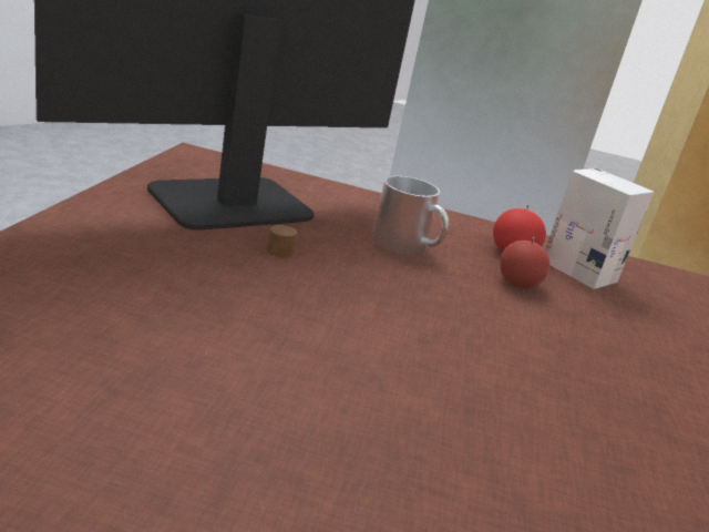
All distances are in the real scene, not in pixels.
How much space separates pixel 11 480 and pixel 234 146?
578mm

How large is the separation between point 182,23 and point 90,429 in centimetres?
54.7

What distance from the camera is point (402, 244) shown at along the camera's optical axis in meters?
0.972

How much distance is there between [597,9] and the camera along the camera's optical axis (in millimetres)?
2641

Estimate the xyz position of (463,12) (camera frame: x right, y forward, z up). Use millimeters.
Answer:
(454, 2751, 1052)

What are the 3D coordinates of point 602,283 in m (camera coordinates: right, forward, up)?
(0.375, 1.001, -0.026)

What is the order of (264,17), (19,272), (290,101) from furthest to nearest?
1. (290,101)
2. (264,17)
3. (19,272)

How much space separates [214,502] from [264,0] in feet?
2.220

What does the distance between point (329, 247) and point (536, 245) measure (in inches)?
11.52

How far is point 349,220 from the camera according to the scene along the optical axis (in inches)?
41.70

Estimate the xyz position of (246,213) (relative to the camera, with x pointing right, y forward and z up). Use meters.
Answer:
(-0.160, 0.977, 0.078)

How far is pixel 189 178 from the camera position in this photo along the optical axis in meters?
1.089

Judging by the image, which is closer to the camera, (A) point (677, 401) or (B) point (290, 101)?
(A) point (677, 401)

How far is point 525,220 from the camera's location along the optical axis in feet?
3.306

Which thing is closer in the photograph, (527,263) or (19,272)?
(19,272)

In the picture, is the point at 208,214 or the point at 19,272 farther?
the point at 208,214

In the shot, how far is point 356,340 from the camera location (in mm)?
736

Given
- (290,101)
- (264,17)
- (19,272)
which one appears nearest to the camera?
(19,272)

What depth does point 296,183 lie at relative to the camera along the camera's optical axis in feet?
3.833

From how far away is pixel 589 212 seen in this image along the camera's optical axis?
980 millimetres

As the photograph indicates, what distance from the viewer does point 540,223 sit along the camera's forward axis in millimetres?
1015

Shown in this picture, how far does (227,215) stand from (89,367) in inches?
15.42

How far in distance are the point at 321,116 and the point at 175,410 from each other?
23.57 inches
